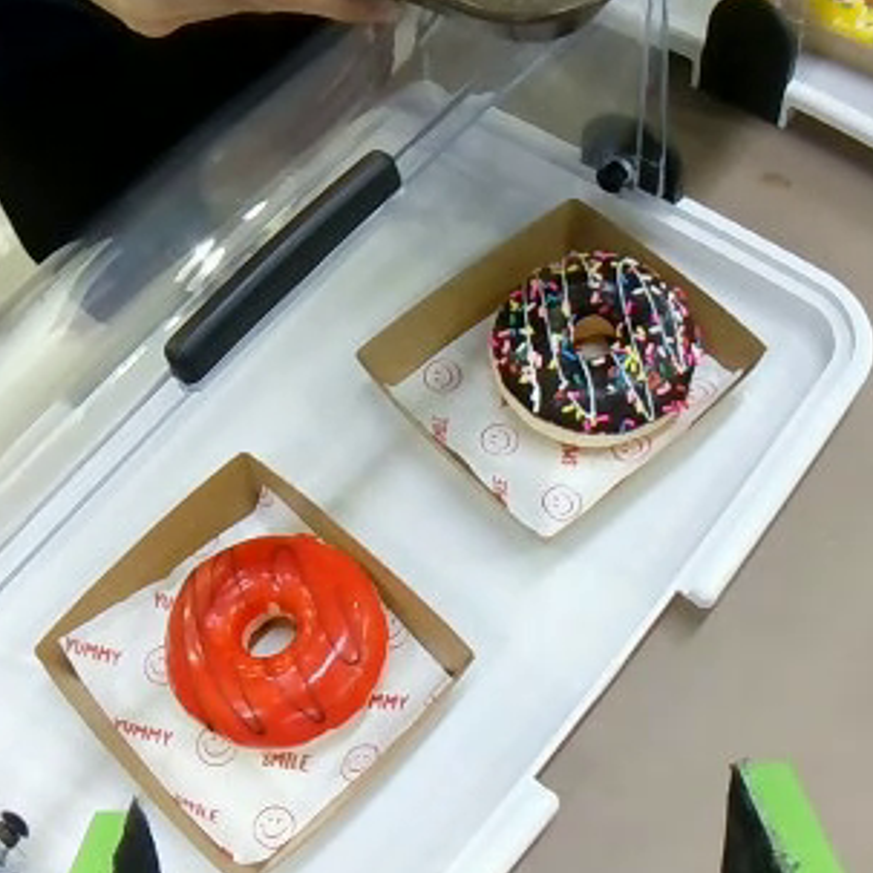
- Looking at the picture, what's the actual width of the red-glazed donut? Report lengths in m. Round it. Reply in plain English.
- I'd say 0.09 metres.
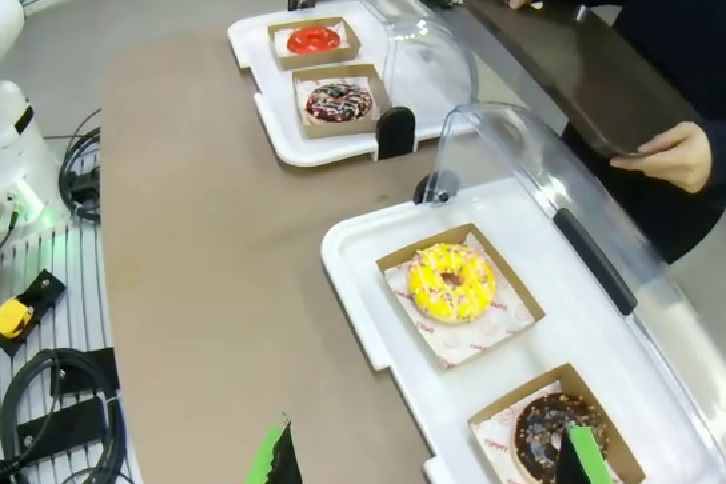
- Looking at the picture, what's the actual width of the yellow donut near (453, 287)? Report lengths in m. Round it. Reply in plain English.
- I'd say 0.09 metres.
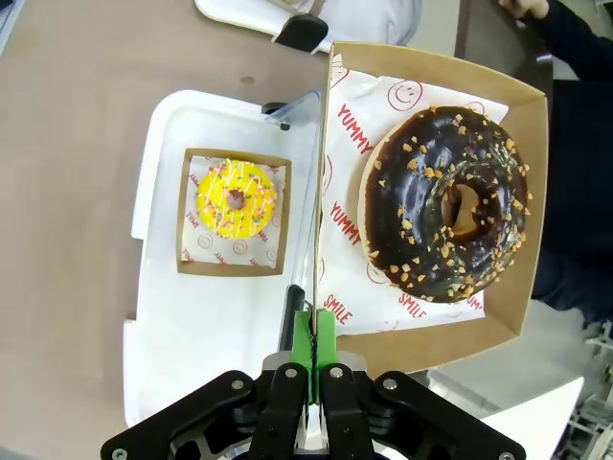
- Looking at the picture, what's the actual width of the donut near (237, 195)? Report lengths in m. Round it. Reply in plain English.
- I'd say 0.09 metres.
